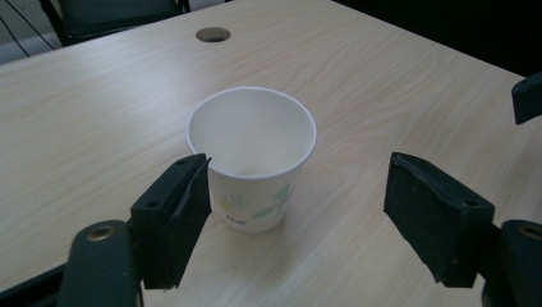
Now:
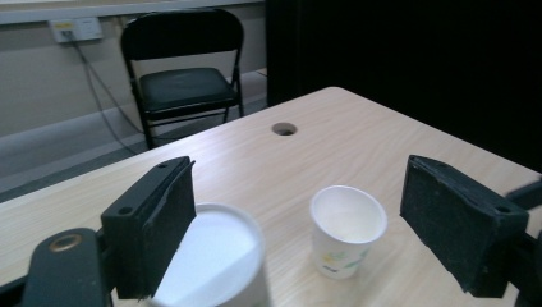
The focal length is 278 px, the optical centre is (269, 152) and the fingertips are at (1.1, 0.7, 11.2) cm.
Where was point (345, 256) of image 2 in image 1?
[247, 201]
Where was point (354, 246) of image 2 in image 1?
[260, 182]
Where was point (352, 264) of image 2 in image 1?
[266, 211]
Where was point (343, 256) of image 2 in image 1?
[243, 201]
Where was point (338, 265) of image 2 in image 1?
[243, 214]
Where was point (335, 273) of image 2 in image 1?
[243, 225]
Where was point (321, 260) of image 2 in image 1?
[221, 208]
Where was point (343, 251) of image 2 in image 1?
[241, 193]
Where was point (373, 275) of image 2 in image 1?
[308, 223]
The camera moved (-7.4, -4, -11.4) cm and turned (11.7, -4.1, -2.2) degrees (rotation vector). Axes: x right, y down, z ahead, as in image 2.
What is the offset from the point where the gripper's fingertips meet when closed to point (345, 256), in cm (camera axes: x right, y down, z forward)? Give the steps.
Match in image 1: (247, 201)
Lens distortion: small
Corrected for the turn = (247, 201) rotated by (-11.7, 4.1, 2.2) degrees = (263, 262)
Parallax in x = 263 - 345 = -82 px
Pixels from centre = 263 - 269 = -6 px
Depth = (focal length * move right - pixels from centre * move ahead) / parallax = (278 * (-7.4) - (-6) * (-11.4)) / (-82) = (-2057.2 - 68.4) / (-82) = -2125.6 / (-82) = 25.9 cm
Right of the camera = (x - centre x) * depth / focal length = (345 - 269) * 25.9 / 278 = 7.1 cm
Down from the camera = (y - centre y) * depth / focal length = (256 - 152) * 25.9 / 278 = 9.7 cm
From the fingertips = (right, down, depth) - fingertips = (7.1, 9.7, 25.9) - (1.1, 0.7, 11.2) = (6.0, 9.0, 14.7) cm
Between the fingers? no
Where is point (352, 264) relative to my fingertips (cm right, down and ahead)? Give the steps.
Match in image 1: (266, 211)
Lens distortion: small
Corrected for the turn = (266, 211) rotated by (-11.7, 4.1, 2.2) degrees = (283, 274)
Parallax in x = 283 - 352 = -69 px
Pixels from centre = 283 - 269 = 14 px
Depth = (focal length * move right - pixels from centre * move ahead) / parallax = (278 * (-7.4) - 14 * (-11.4)) / (-69) = (-2057.2 - (-159.6)) / (-69) = -1897.6 / (-69) = 27.5 cm
Right of the camera = (x - centre x) * depth / focal length = (352 - 269) * 27.5 / 278 = 8.2 cm
Down from the camera = (y - centre y) * depth / focal length = (264 - 152) * 27.5 / 278 = 11.1 cm
From the fingertips = (right, down, depth) - fingertips = (8.2, 11.1, 27.5) - (1.1, 0.7, 11.2) = (7.1, 10.4, 16.3) cm
Between the fingers? no
